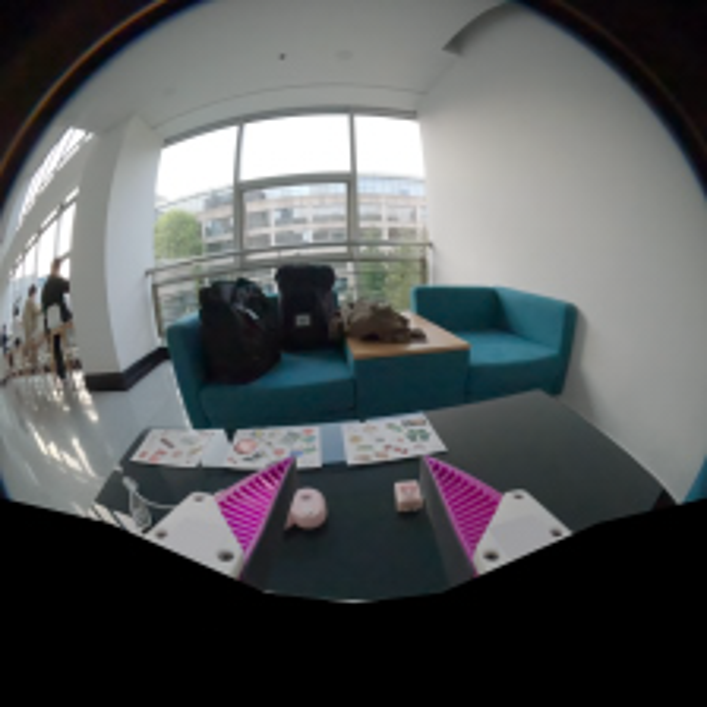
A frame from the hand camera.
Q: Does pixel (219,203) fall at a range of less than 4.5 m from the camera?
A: yes
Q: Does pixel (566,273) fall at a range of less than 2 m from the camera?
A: yes
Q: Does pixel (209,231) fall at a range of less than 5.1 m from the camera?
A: yes
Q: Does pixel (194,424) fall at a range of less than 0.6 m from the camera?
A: no
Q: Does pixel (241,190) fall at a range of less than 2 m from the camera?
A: no
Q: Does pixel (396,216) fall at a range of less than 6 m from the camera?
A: yes
